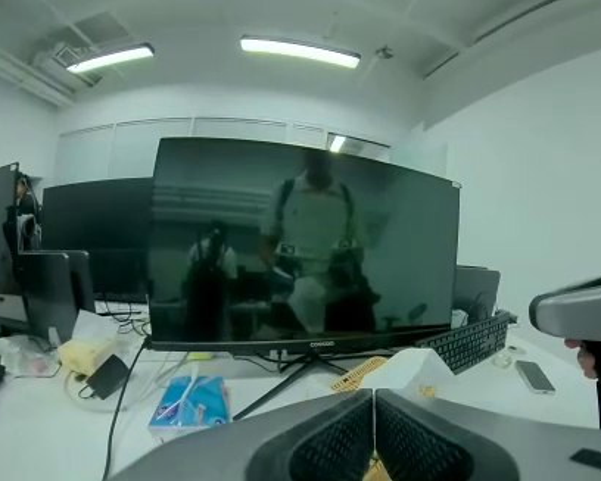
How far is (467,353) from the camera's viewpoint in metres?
0.391

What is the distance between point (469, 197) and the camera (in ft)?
5.339

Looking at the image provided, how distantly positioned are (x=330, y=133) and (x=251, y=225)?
2.801 m

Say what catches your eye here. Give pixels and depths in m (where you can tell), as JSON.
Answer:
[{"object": "tissue", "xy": [411, 371]}, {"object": "box", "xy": [354, 374], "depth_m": 0.301}]

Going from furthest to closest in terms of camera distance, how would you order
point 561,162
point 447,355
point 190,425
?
point 561,162, point 447,355, point 190,425

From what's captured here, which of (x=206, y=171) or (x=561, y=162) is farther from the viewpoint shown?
(x=561, y=162)

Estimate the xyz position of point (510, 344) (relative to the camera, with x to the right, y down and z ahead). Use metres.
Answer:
(0.684, 0.334, 0.466)

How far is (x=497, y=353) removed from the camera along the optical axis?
1.434ft

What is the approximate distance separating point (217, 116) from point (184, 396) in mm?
3036

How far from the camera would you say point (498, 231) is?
126.0 centimetres

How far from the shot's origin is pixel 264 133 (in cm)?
273.2

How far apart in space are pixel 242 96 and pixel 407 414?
326.5cm

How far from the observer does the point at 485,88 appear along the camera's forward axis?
1497 mm

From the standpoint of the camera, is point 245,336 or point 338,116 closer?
point 245,336

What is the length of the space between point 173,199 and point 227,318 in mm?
217

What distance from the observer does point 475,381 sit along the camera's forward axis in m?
0.341

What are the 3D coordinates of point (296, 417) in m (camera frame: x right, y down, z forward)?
(-0.005, 0.066, 0.070)

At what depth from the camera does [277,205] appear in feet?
1.280
